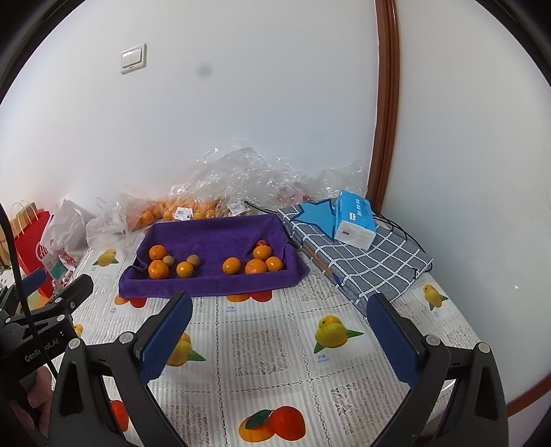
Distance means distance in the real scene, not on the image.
Could you work out the distance between the point at (136, 83) and the point at (322, 398)? Roughly is fine. Answer: Around 86 cm.
Please report the distance between the lens and the point at (133, 90). Roughly is fine. Answer: Around 45 cm.
Where along the depth axis is the point at (211, 255), counting from the camera? Roughly is fine. Answer: Around 45 cm.
